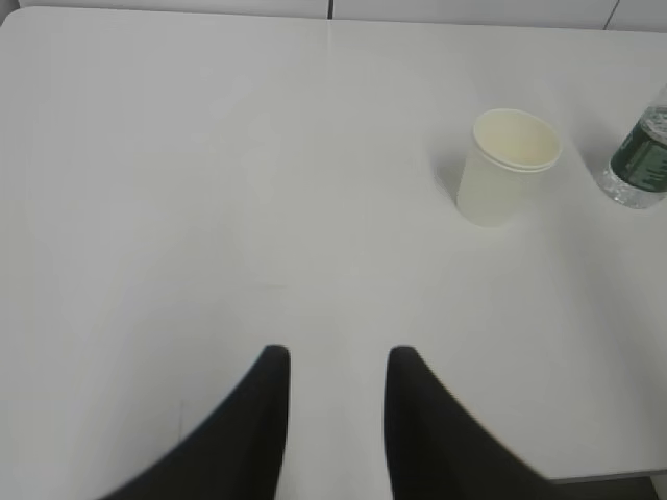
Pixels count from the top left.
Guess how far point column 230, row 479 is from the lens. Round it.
Around 7 centimetres.

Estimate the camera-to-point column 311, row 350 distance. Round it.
Looks like 37 centimetres.

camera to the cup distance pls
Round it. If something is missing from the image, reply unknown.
Maybe 42 centimetres.

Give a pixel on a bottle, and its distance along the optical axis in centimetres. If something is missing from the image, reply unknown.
column 638, row 166, 48 centimetres

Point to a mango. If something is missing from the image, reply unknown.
unknown

